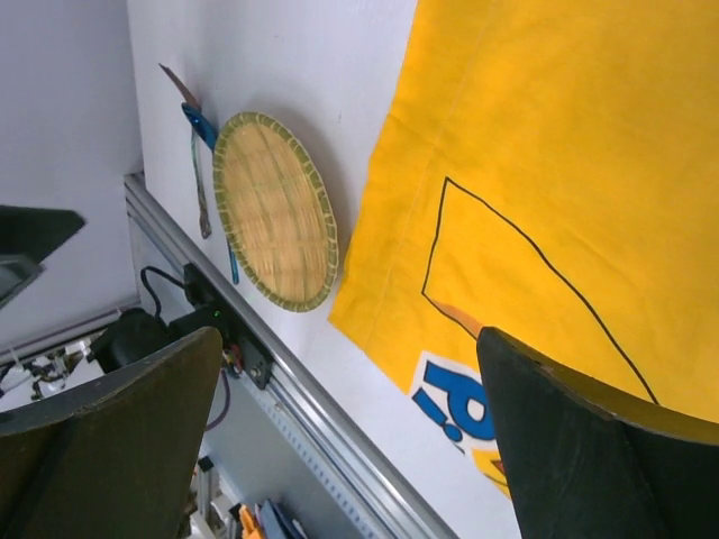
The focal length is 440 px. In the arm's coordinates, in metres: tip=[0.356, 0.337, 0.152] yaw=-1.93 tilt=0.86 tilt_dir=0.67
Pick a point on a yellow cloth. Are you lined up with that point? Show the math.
Yellow cloth: at (540, 204)
Going straight down, the gripper lands at: (528, 231)
Offset right in the picture ≈ 0.004 m
Offset up in the picture ≈ 0.015 m
Picture right, in the arm's axes = (cos(yaw), sin(yaw)) = (cos(-1.93), sin(-1.93)) = (-0.352, -0.936)
Picture up, in the arm's axes = (-sin(yaw), cos(yaw)) = (0.936, -0.352)
Move = offset right × picture right + offset up × picture up = 0.004 × (-0.352, -0.936) + 0.015 × (0.936, -0.352) = (0.013, -0.009) m
New position = tip + move = (0.356, 0.337) + (0.013, -0.009) = (0.369, 0.328) m
Length of the move = √(0.013² + (-0.009)²) = 0.016 m
Lined up (within 0.02 m)? 0.016 < 0.02, so yes
